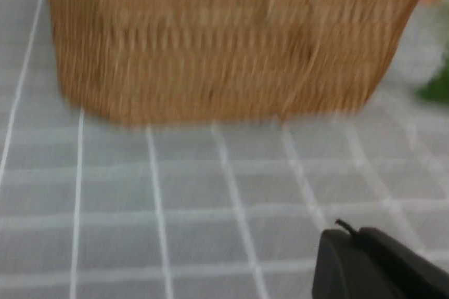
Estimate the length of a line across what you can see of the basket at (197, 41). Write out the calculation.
Physical size ≈ 24.3 cm
Opposite edges: (53, 39), (399, 39)
Apparent size = 399 − 53 = 346 px
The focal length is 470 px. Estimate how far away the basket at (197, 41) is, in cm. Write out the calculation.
Distance from the camera = focal length × physical size ÷ apparent size = 470 × 24.3 ÷ 346 = 33.0 cm
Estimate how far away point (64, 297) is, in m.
0.243
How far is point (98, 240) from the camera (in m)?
0.274
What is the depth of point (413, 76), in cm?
44.4
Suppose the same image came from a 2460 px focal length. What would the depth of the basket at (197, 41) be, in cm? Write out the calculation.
Distance from the camera = focal length × physical size ÷ apparent size = 2460 × 24.3 ÷ 346 = 172.8 cm
